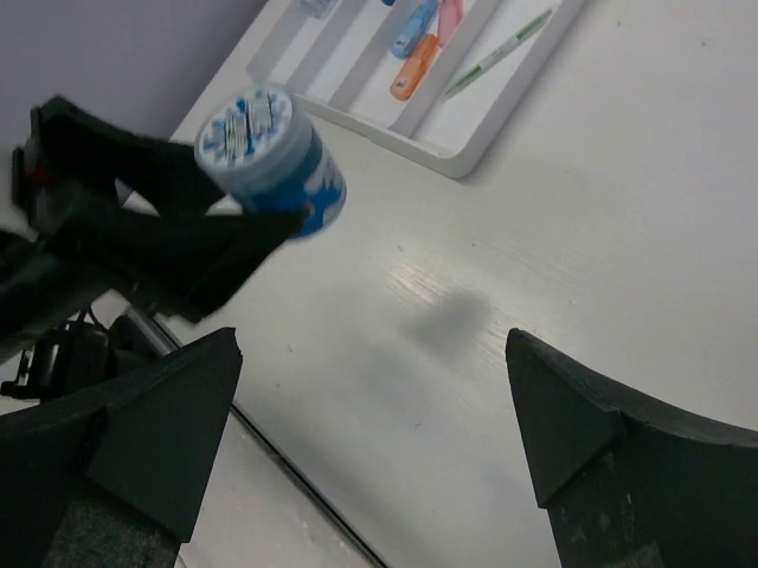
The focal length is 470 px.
Query: How far apart are the fingertips and the bottle at (258, 147)?
(1) 5.5 inches (2) 1.5 inches (3) 2.9 inches (4) 0.8 inches
Result: 1
